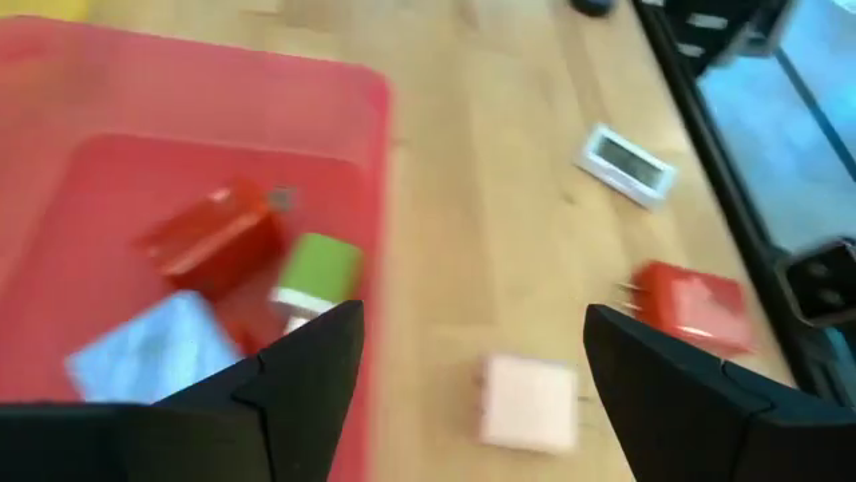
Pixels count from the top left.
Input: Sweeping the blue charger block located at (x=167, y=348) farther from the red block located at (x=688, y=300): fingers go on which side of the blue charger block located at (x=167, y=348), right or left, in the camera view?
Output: Right
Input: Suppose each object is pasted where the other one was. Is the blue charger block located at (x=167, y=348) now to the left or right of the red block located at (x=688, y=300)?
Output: Right
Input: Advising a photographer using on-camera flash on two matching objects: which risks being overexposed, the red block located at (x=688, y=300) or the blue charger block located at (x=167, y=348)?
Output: The blue charger block
